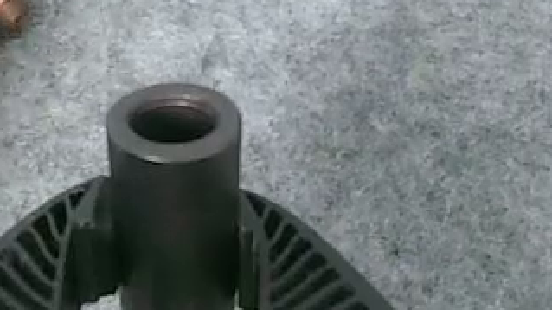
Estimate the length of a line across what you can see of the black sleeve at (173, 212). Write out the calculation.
Physical size: about 2.0 cm
Opposite edges: (107, 208), (239, 216)
Size in pixels = sqrt((239 - 107)^2 + (216 - 208)^2) = 132 px
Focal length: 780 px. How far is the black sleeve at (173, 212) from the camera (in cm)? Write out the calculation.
Distance = focal length * physical size / size in pixels = 780 * 2.0 / 132 = 11.8 cm
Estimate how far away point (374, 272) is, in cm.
22.2
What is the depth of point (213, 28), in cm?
25.9
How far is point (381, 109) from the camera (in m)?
0.24
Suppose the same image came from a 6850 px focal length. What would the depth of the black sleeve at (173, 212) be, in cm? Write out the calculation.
Distance = focal length * physical size / size in pixels = 6850 * 2.0 / 132 = 103.8 cm
